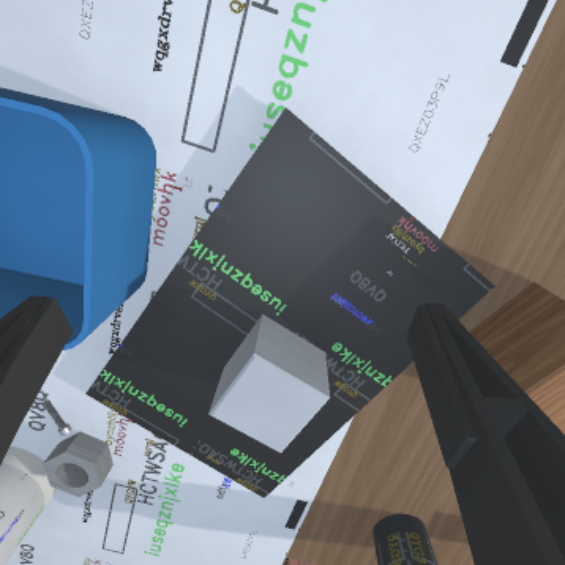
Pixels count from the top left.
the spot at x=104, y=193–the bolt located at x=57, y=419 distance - 0.20 metres
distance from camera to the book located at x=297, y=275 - 0.22 metres
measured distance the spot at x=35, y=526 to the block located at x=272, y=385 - 0.30 metres
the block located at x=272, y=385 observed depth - 0.19 metres
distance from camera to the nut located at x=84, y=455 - 0.27 metres
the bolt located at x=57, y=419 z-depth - 0.27 metres
